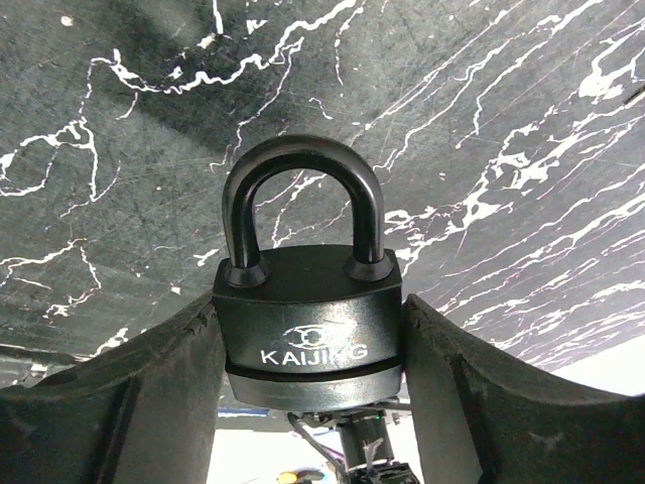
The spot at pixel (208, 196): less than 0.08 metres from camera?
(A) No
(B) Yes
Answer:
(A)
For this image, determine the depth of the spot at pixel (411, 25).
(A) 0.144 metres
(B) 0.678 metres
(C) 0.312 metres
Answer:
(A)
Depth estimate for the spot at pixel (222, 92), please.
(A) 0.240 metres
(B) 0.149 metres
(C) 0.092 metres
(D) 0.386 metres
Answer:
(B)
